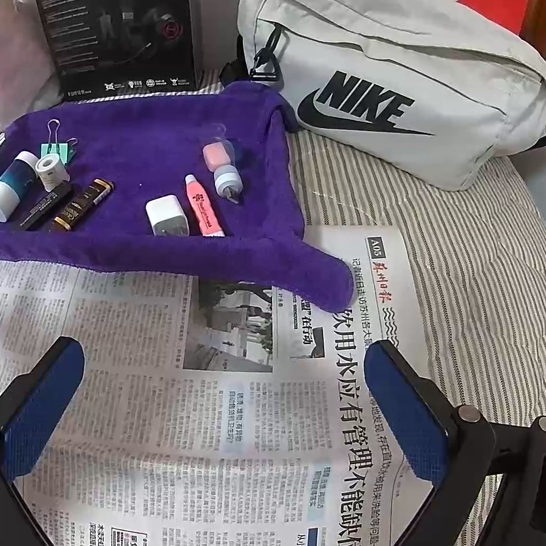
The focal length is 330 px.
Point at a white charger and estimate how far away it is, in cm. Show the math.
Location: (166, 214)
Edge pixels: (150, 223), (184, 213)
Span in the image = √((184 − 150)² + (223 − 213)²) = 35 px
True span ≈ 2.7 cm
Depth = focal length × true span ÷ span in the image = 330 × 2.7 ÷ 35 = 25.5 cm
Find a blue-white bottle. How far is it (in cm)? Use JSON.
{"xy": [9, 185], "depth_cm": 28.1}
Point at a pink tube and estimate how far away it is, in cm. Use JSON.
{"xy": [202, 206], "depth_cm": 27.4}
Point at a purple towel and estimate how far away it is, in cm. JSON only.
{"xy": [153, 133], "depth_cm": 35.8}
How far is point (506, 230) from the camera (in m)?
0.269
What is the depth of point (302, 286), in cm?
22.9
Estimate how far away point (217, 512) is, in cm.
14.9
